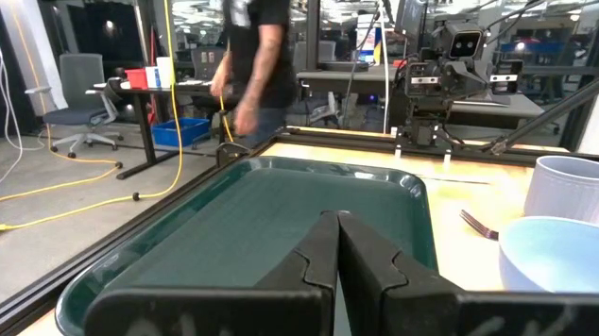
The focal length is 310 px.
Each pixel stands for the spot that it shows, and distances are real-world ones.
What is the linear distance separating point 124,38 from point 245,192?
14.718ft

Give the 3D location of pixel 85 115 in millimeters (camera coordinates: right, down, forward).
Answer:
(-2416, -591, 3442)

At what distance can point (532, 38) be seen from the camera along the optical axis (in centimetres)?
317.5

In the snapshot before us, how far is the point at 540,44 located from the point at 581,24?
0.343 meters

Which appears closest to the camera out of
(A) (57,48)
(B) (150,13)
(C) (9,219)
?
(C) (9,219)

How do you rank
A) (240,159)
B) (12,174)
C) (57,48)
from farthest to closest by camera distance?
(57,48) > (12,174) > (240,159)

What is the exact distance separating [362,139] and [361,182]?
0.251 metres

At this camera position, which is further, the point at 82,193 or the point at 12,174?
the point at 12,174

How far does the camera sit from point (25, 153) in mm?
3455

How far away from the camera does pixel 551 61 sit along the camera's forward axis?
3.185 m

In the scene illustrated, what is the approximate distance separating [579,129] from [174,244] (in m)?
3.318

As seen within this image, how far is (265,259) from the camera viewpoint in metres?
0.373

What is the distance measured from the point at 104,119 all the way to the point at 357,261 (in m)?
4.249

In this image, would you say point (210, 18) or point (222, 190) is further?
point (210, 18)

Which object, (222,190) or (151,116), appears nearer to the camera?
(222,190)

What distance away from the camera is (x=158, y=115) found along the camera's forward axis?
12.326 ft

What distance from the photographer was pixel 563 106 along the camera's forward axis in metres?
0.606

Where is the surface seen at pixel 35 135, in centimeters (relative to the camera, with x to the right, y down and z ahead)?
(-339.9, -41.9, 392.2)

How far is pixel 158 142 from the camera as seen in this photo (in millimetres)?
3474

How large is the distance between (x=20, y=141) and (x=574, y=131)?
591.0cm

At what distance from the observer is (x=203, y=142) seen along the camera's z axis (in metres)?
3.739

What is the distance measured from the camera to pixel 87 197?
2.449 m

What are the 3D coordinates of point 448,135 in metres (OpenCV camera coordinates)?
(0.349, -0.076, 0.714)
